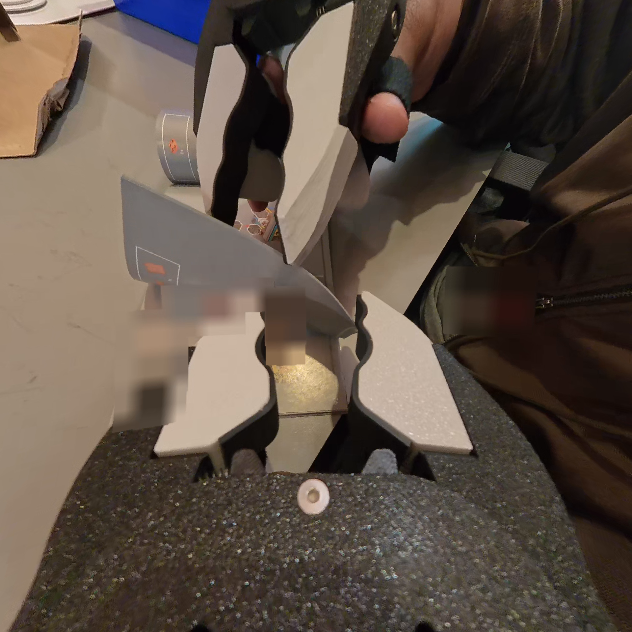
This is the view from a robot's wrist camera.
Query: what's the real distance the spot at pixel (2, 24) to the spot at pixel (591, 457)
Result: 70.4cm
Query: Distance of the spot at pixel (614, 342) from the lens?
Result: 17.5cm
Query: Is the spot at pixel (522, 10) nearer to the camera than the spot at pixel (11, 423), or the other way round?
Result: the spot at pixel (11, 423)
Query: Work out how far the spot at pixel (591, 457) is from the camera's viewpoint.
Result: 16.8cm
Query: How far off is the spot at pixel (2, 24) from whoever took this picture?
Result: 30.9cm
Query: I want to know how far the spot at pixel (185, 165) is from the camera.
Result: 20.4cm
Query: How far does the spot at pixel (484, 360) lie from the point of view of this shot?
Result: 26.7cm
